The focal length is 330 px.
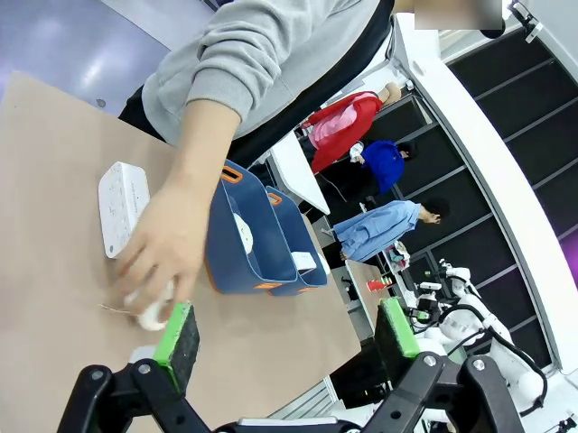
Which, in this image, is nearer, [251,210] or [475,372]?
[475,372]

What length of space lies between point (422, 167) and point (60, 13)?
455.9 centimetres

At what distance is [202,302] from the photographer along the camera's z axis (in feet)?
1.79

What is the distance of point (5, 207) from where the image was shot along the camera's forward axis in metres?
0.28

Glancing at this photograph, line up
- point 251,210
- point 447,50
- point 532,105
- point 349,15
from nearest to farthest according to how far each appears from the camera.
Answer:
1. point 349,15
2. point 251,210
3. point 532,105
4. point 447,50

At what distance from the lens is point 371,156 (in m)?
3.12

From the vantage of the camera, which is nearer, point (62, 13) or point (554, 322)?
point (62, 13)

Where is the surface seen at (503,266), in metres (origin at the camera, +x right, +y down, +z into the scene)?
(2.834, 0.597, 3.654)

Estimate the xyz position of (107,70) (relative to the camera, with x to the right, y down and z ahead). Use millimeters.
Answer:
(-1286, -1072, 1911)

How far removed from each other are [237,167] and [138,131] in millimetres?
243

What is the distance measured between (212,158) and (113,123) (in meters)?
0.28

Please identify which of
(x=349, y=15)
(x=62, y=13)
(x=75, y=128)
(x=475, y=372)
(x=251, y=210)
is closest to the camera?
(x=475, y=372)

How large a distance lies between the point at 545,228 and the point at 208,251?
4467 millimetres

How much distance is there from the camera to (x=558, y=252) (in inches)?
127.08

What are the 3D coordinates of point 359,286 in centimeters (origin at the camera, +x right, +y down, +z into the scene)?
(48.4, 44.3, 216.4)

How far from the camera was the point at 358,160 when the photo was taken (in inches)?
124.58

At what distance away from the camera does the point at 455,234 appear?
402.8 cm

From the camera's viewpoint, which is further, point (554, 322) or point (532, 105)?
point (532, 105)

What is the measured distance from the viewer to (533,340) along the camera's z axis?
3280 millimetres

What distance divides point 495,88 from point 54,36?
520.8 centimetres

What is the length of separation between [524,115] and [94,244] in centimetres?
509.2

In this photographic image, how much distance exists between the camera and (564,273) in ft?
10.31

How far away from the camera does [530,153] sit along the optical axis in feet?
11.69
